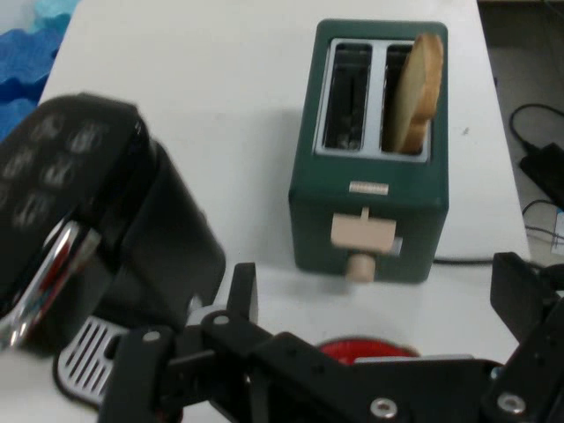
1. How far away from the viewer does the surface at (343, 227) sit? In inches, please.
~16.4 in.
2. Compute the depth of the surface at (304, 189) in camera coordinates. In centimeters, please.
~42.3 cm.
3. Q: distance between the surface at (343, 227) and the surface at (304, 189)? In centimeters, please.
~4.3 cm.
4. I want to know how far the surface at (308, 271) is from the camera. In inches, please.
~21.5 in.
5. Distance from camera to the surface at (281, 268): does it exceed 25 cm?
Yep.
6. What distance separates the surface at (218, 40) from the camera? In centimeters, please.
~76.7 cm.
